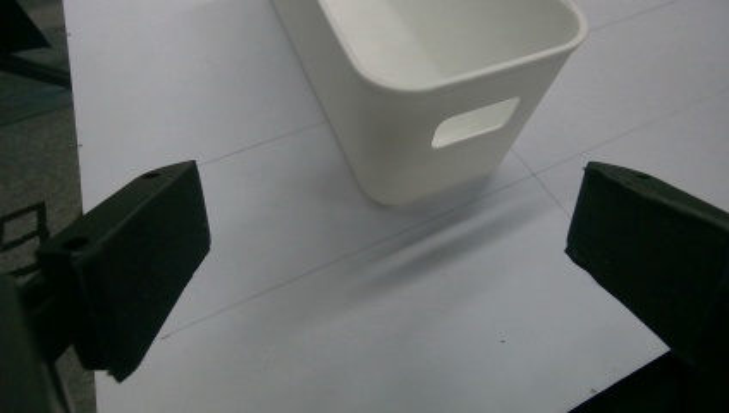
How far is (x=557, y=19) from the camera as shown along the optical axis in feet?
0.52

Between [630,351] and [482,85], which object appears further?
[630,351]

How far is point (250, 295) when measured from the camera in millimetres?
190

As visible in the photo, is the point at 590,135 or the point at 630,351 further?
the point at 590,135

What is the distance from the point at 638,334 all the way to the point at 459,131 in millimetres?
143

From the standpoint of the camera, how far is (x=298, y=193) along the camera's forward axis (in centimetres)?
22.0

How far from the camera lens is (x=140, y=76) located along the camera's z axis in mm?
270

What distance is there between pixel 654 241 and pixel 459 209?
0.461 feet

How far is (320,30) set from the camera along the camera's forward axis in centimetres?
16.6

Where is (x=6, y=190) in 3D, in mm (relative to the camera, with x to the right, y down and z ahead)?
(-973, -45, 1006)

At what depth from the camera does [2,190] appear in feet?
3.30

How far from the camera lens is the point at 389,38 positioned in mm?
283

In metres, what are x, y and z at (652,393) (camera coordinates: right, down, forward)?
(0.129, 0.084, 0.166)

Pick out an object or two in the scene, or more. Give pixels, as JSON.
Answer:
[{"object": "bin", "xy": [430, 78]}]

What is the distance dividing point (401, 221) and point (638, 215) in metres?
0.14

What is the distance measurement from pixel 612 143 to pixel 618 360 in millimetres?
135

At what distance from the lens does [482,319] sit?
0.18m

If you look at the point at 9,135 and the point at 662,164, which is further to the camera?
the point at 9,135
